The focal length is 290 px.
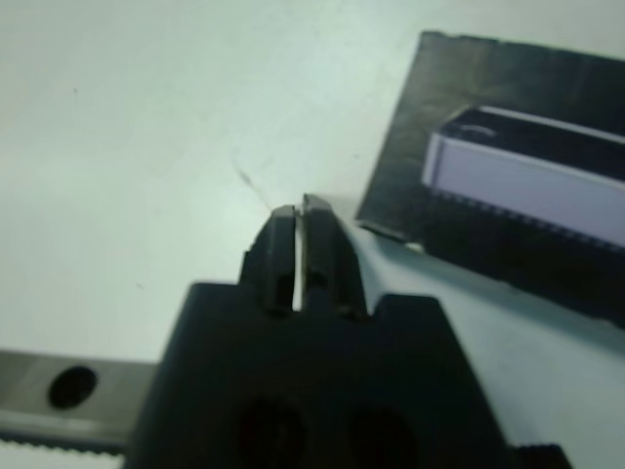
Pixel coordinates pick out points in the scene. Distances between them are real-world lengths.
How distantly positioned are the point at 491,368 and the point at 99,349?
0.626 feet

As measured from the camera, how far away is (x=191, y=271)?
13.1cm

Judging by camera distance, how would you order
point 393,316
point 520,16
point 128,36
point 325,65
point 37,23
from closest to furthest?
point 393,316, point 520,16, point 325,65, point 128,36, point 37,23

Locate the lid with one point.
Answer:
(508, 206)

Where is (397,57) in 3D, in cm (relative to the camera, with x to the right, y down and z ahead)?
(3.2, -5.6, 8.9)

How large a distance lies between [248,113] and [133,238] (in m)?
0.087

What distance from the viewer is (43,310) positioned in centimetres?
18.9

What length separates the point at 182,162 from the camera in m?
0.129

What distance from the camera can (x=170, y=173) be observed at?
13.3 cm

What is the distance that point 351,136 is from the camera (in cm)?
9.7

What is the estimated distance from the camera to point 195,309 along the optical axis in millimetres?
52

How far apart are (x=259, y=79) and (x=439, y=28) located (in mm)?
62

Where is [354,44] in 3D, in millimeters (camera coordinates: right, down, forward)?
(20, -63, 95)

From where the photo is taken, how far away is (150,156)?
13.7cm

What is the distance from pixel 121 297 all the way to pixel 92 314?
0.030 meters

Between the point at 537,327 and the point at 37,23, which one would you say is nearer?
the point at 537,327

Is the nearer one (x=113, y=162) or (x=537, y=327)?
(x=537, y=327)

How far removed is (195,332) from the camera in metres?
0.048
